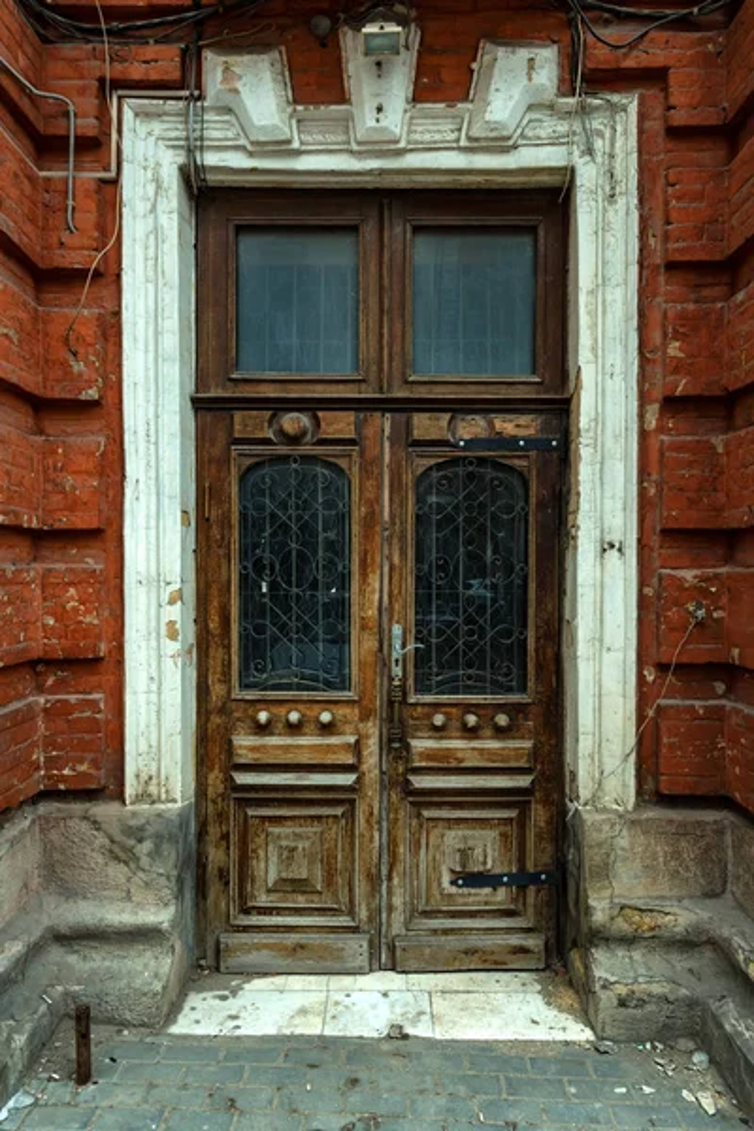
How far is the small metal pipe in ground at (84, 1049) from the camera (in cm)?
281.4
